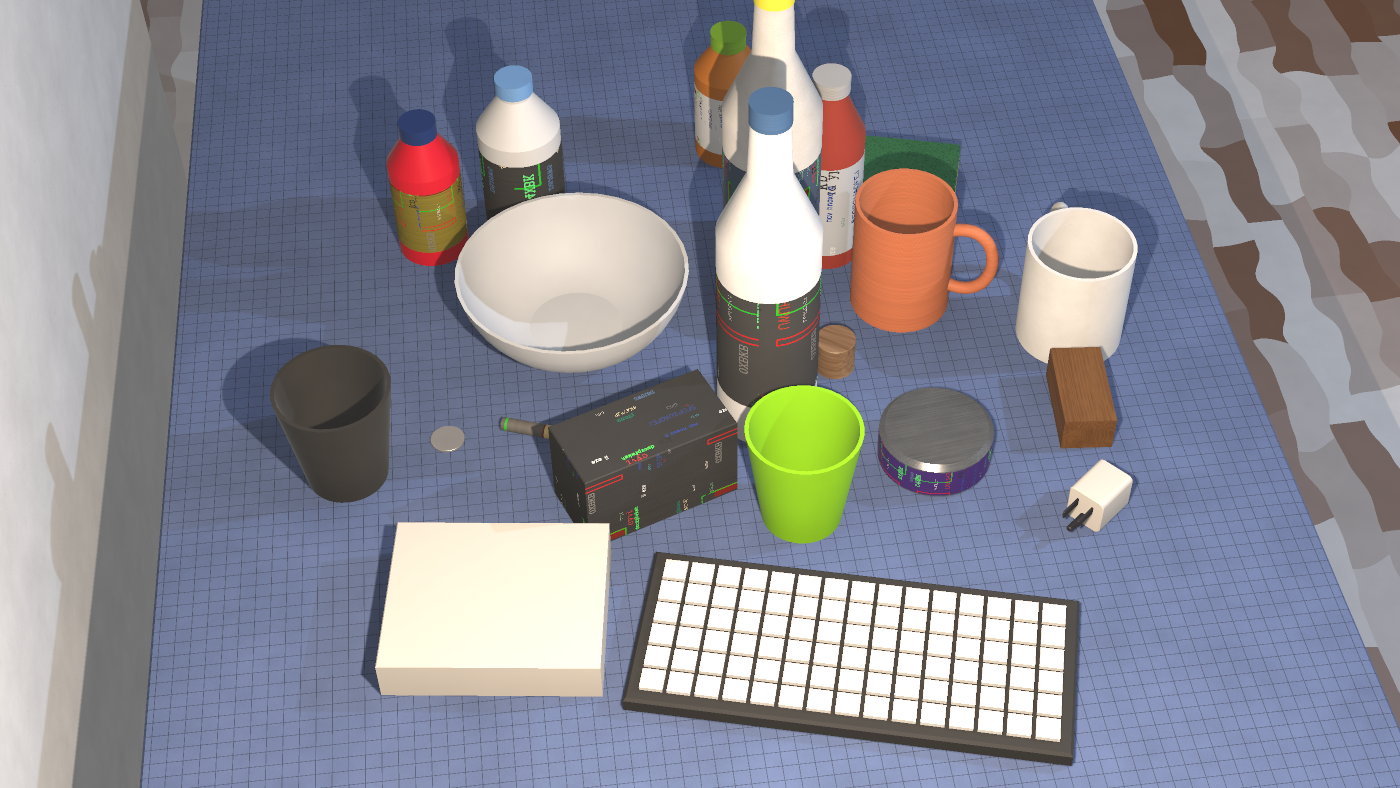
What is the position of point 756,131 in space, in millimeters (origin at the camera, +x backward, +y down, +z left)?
(-1352, -175, -38)

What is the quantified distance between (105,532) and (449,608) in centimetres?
42.6

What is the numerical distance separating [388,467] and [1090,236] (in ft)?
1.88

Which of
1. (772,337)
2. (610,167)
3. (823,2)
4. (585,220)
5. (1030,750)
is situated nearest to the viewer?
(1030,750)

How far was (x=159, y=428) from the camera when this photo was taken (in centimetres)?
194.9

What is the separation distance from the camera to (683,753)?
1.36 meters

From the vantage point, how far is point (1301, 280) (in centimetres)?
255.9

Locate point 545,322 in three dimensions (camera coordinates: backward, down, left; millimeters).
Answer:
(-1630, -57, 124)

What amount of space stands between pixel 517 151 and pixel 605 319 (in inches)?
5.92

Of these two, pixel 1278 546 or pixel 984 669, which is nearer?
pixel 984 669

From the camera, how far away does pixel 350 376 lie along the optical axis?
1505mm

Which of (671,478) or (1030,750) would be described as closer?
(1030,750)

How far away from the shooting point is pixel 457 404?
1575mm

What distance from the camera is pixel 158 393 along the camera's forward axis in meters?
1.96

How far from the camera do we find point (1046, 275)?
5.043ft

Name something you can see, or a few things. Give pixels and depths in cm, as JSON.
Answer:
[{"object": "bottle", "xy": [426, 192], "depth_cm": 162.4}, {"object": "cylinder", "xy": [836, 351], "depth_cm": 156.7}]

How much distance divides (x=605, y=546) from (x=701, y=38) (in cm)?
63.4

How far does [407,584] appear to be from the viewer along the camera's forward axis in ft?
4.63
